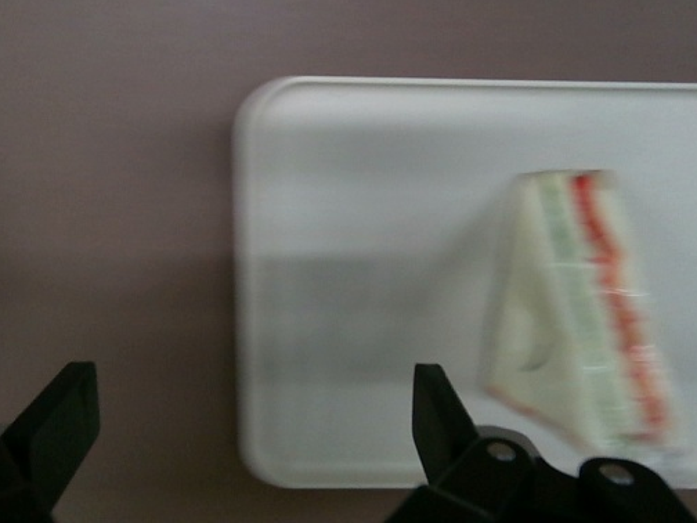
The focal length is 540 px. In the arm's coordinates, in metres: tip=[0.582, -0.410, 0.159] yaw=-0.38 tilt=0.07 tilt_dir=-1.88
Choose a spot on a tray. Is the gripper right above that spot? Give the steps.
Tray: pixel (371, 180)
Going straight down, the gripper lands at: (276, 225)
Offset right in the picture: about 0.055 m
Offset up in the picture: about 0.026 m
Picture right, in the arm's axes = (cos(yaw), sin(yaw)) = (cos(-0.38), sin(-0.38)) = (0.929, -0.371)
Picture up, in the arm's axes = (-sin(yaw), cos(yaw)) = (0.371, 0.929)
Move = offset right * picture right + offset up * picture up = 0.055 * (0.929, -0.371) + 0.026 * (0.371, 0.929) = (0.061, 0.004) m
New position = tip + move = (0.582, -0.410) + (0.061, 0.004) = (0.643, -0.406) m
Distance to move = sqrt(0.061^2 + 0.004^2) = 0.061 m
Lined up (within 0.02 m)? 0.061 >= 0.02, so no
